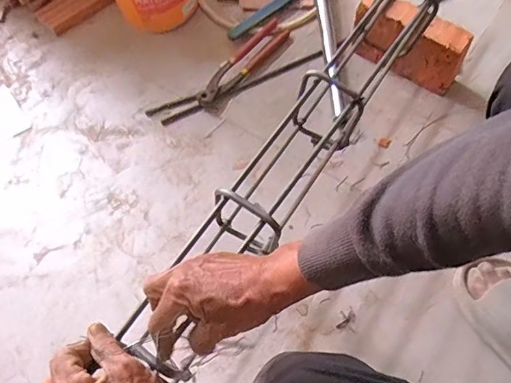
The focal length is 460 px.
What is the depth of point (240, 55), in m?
0.812
